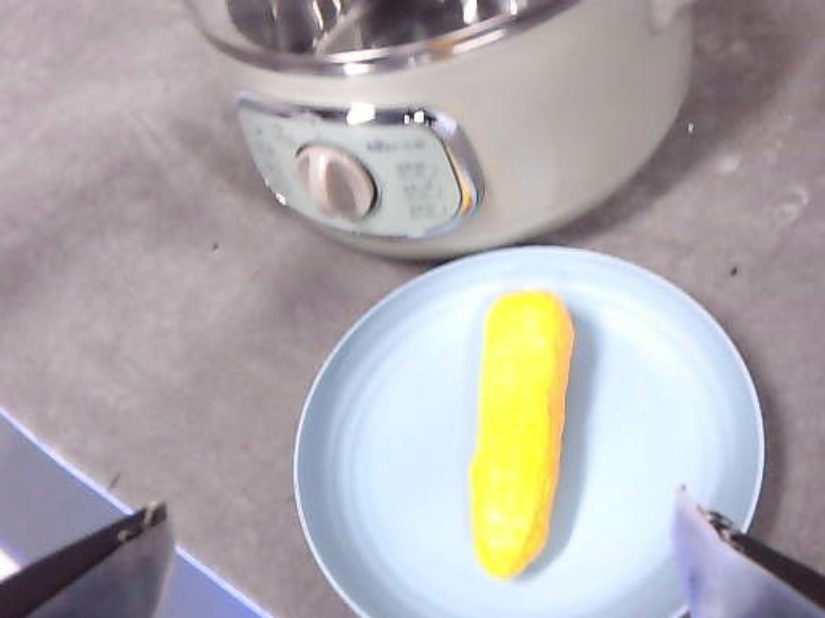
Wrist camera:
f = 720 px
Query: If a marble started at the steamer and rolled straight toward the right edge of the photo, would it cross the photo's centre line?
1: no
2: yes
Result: 1
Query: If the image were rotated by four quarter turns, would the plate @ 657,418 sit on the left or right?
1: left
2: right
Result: 2
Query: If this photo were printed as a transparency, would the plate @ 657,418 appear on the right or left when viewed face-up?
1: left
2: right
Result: 2
